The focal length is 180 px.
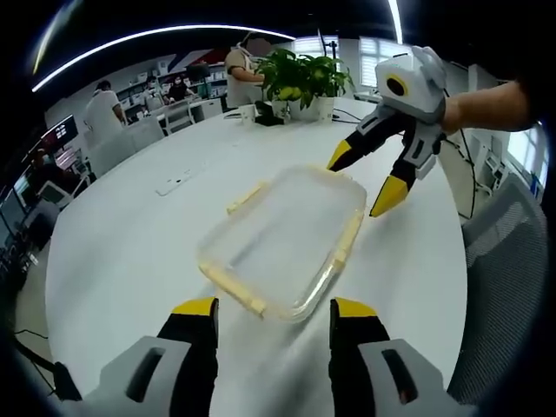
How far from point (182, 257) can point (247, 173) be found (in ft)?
0.717

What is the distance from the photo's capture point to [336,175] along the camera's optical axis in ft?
0.694

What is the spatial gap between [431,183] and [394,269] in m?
0.298

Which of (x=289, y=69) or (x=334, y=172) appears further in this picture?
(x=289, y=69)

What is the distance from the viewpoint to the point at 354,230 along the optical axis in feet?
0.478

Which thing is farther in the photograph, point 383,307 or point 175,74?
point 175,74

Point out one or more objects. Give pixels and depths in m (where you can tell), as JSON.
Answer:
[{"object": "round white table", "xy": [130, 234], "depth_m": 0.259}, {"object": "grey mesh chair", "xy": [504, 261]}]

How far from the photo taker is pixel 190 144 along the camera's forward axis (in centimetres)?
58.1

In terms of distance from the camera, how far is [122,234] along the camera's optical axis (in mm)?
261

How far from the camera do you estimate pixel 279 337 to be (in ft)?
0.477

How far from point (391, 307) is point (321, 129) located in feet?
1.946

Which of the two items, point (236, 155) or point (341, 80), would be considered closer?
point (236, 155)

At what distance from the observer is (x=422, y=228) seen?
22.6 cm

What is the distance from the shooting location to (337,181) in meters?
0.212

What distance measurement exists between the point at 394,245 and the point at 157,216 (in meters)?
0.391

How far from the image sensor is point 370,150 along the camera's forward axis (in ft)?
0.672

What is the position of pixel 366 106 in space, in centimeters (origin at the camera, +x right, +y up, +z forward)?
(70.3, 83.6, 110.5)

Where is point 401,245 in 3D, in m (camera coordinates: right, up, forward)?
(0.176, -0.042, 0.208)
